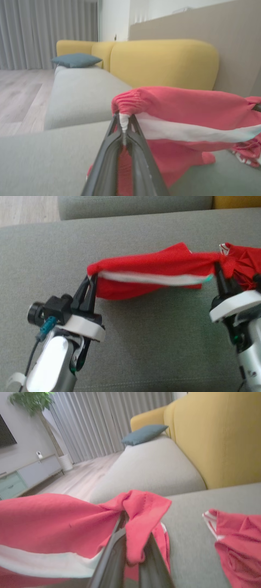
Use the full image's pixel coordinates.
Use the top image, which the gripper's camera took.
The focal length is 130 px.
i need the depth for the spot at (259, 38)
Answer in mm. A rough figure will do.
613 mm
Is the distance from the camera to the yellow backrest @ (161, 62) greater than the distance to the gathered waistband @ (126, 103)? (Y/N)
Y
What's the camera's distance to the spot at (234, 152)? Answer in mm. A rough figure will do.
334 mm
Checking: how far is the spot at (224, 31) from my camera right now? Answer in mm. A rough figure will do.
750 mm
